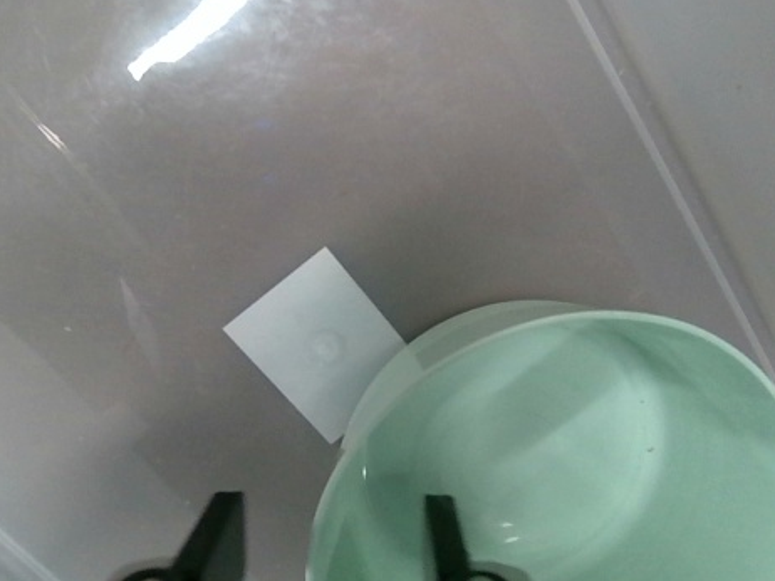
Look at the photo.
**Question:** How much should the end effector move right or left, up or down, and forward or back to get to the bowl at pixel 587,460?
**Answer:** 7.5 cm to the right, 0.5 cm up, 3.4 cm forward

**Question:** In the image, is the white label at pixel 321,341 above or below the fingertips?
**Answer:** above

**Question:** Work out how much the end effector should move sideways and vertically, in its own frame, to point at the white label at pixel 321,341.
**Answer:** 0.4 cm to the left, 4.5 cm up

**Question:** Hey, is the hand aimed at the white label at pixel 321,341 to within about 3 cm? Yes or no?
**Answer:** no

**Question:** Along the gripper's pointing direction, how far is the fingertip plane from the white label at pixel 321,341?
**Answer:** 1.6 cm

